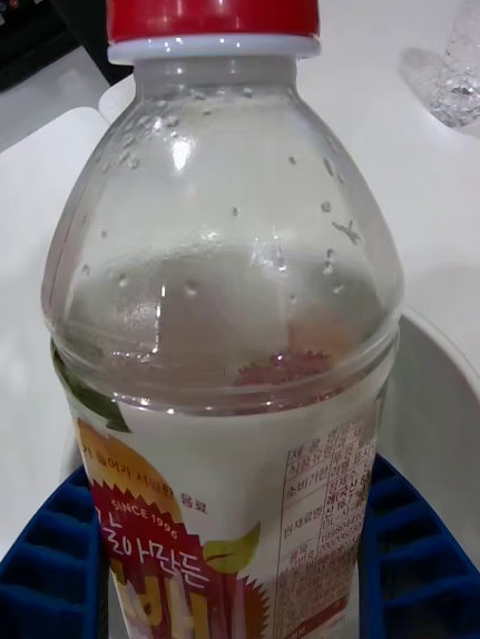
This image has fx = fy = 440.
Quick one: the point at (51, 36) nearer the lens than the point at (415, 242)? Reply YES or NO.
NO.

Give me the range from the camera to the point at (35, 216). (in m)
0.578 m.

Give me the depth of the point at (18, 478). (in m)
0.443 m.

Estimate the camera's range to the point at (3, 326). (in m)
0.516 m.

Depth to the point at (30, 124), please. (in m)
1.842 m.

distance camera the point at (25, 179)
(in m)
0.607 m.

Distance, the point at (18, 478) to the point at (30, 124)? (in m)
1.851 m.

